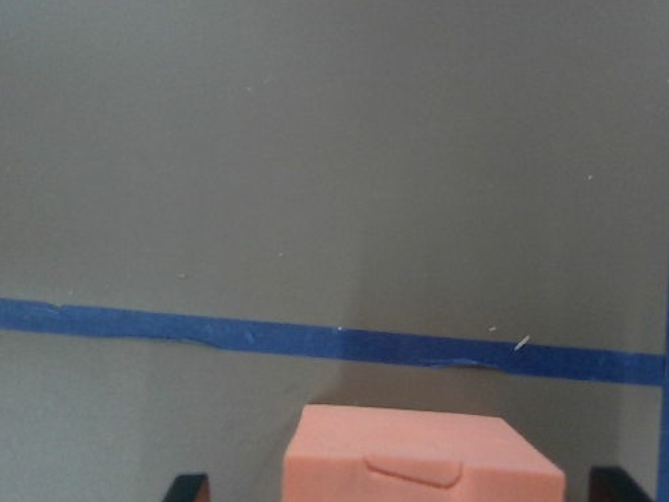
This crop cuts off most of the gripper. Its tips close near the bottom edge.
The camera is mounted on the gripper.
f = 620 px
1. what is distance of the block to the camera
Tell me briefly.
Roughly 13.4 centimeters.
